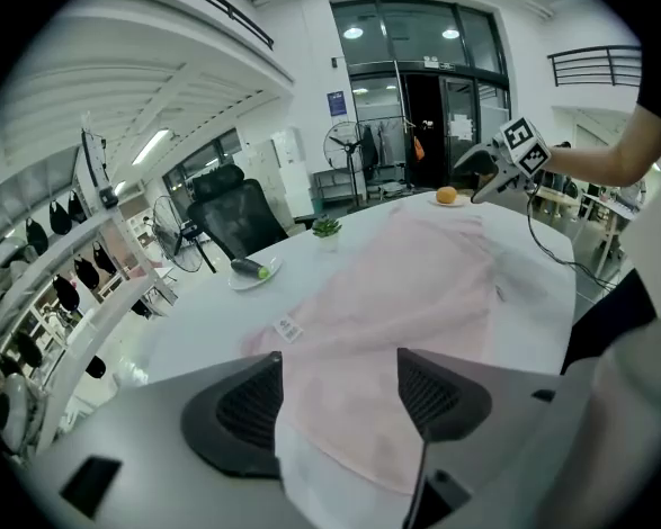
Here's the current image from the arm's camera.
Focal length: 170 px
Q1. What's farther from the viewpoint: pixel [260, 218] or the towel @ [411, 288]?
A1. Pixel [260, 218].

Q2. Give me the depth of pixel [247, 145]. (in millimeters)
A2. 2857 mm.

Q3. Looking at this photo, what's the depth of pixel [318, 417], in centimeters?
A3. 15.0 cm.

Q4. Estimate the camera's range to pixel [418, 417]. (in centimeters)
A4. 5.7 cm.

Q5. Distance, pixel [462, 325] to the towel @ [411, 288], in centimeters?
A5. 10.3 cm.

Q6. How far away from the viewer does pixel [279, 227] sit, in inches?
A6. 46.8 in.

